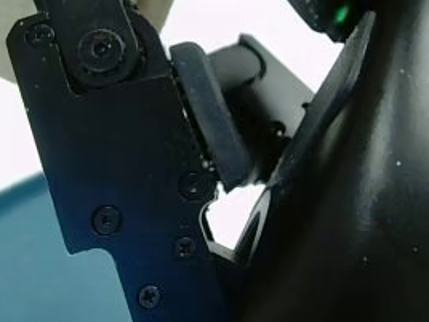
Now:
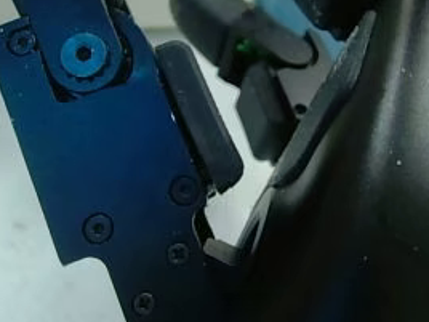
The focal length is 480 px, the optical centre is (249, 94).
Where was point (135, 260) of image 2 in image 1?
on the gripper
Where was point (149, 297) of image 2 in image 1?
on the gripper
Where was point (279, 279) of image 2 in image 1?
on the gripper
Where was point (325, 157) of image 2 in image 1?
on the gripper
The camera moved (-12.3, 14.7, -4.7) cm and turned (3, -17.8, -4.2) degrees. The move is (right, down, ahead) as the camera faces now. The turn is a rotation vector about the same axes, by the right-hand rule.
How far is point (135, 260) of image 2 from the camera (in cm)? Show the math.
Match in image 1: it moves with the camera, so can't triangulate
Depth by eye ~ 7.0 cm
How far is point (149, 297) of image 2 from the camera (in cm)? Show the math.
Match in image 1: it moves with the camera, so can't triangulate
Depth by eye ~ 7.0 cm
